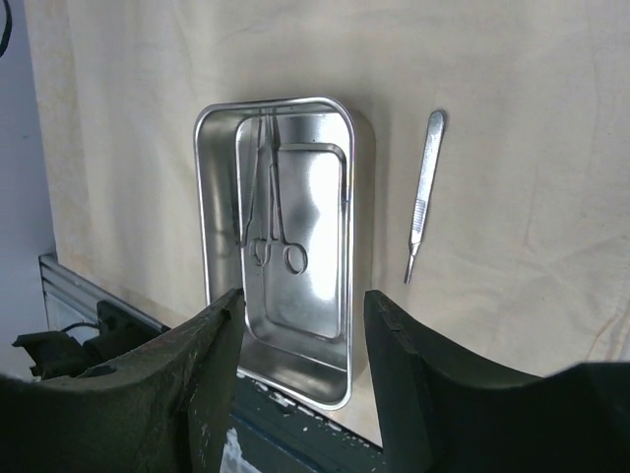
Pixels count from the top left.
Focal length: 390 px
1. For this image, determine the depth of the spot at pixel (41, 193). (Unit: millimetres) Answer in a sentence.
I'd say 667mm.
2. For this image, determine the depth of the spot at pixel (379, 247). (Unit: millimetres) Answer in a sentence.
I'd say 299mm.
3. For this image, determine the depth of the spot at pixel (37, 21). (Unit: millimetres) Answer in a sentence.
I'd say 525mm.
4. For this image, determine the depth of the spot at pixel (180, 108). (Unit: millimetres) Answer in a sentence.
I'd say 392mm.
